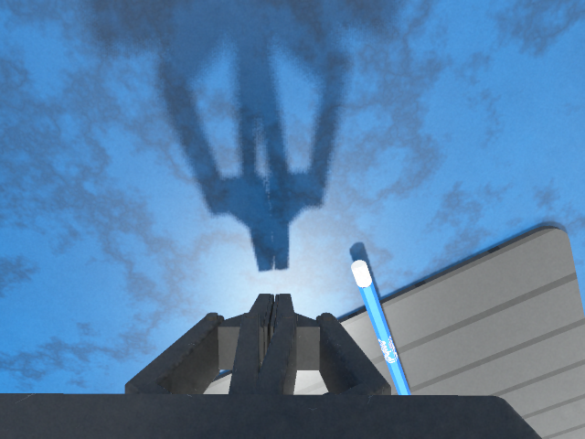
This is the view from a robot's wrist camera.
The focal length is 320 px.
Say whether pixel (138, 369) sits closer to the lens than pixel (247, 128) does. no
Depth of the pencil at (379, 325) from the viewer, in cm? 17.8
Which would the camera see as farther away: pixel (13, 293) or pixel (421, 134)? pixel (13, 293)
